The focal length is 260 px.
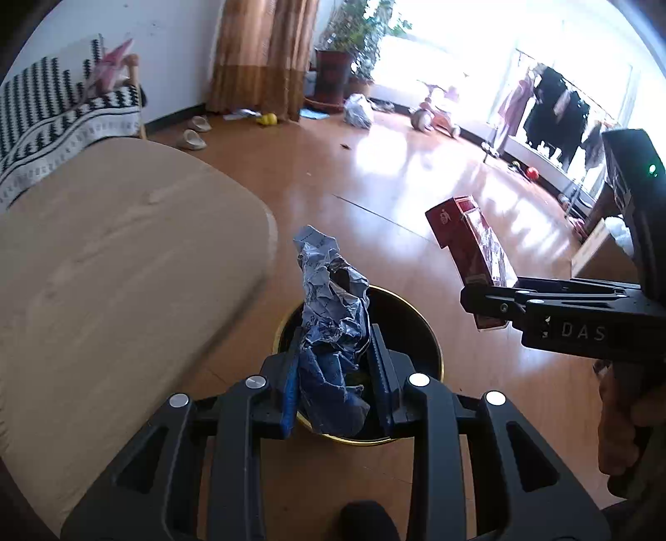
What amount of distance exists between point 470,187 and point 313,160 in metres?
1.031

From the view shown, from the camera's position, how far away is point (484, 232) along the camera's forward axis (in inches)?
5.98

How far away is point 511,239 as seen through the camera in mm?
1140

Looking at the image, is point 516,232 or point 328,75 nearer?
point 516,232

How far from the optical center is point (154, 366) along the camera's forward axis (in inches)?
4.20

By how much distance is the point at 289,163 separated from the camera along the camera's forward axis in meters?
1.192

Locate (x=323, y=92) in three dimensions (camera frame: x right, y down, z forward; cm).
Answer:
(-9.5, -161.2, 191.6)

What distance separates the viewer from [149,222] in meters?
0.175

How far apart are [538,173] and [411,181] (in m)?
2.191

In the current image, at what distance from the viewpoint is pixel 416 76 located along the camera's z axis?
216.0cm

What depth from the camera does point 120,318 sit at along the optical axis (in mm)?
118

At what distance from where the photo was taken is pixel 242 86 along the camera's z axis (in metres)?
1.562

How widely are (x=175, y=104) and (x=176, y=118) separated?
129 mm

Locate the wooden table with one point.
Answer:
(104, 266)

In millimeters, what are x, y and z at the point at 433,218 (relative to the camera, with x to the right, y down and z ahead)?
(67, -34, 159)

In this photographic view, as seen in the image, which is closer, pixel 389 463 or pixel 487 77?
pixel 389 463

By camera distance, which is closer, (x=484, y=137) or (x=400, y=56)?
(x=400, y=56)

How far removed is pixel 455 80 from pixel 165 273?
10.519 feet

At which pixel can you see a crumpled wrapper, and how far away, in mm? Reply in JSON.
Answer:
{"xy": [333, 316], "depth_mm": 116}
